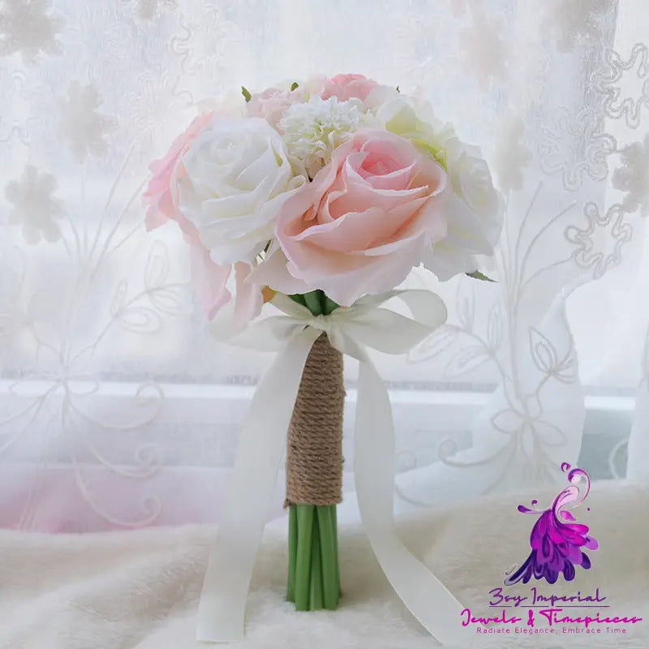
What's the camera's distance to the jute rope wrapping? Give it in millimetres. Spell it out.

six hundred forty-one millimetres

Can you estimate how long the jute rope wrapping is? Give it in millimetres. Spell it out.

eighty-eight millimetres

The ribbon tail at (x=250, y=496) or the artificial flower bouquet at (x=328, y=285): which one is farther away from the camera?

the ribbon tail

The ribbon tail at (x=250, y=496) length? Give it in millimetres. Spell it out.

one hundred sixty-seven millimetres

How wide does the jute rope wrapping measure? Give it in millimetres. Spell it out.

twenty-seven millimetres

Looking at the picture, what's the actual width of the ribbon tail at (x=250, y=496)? Give it in millimetres. Spell it out.

twenty-one millimetres

